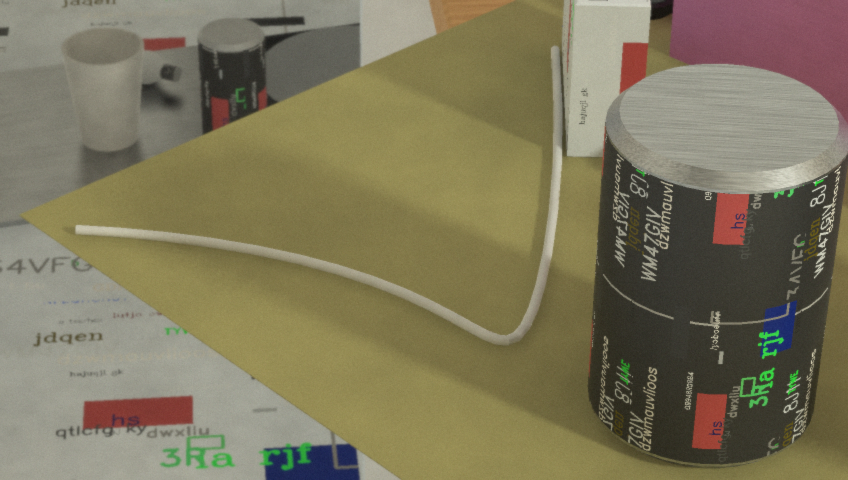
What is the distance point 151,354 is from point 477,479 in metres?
1.228

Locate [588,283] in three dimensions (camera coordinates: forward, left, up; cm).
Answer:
(76.8, -5.9, -1.6)

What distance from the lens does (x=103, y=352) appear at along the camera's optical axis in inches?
73.95

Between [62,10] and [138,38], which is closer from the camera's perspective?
[138,38]

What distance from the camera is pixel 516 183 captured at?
0.825 metres

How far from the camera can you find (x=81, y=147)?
2.160 metres

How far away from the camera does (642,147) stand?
24.94 inches

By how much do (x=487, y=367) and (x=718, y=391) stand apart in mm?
95

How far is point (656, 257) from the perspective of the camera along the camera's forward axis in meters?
0.642

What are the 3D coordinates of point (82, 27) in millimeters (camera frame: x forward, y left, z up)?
(2392, 381, 237)

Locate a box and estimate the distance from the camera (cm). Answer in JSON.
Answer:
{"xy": [600, 64], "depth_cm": 81.9}

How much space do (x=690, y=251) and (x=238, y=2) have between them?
6.092ft

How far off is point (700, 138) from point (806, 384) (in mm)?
93

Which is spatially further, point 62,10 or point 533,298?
point 62,10

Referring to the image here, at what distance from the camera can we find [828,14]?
845mm

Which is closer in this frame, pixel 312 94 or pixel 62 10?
pixel 312 94

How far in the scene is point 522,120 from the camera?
0.866 m

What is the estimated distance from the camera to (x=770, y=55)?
0.874m
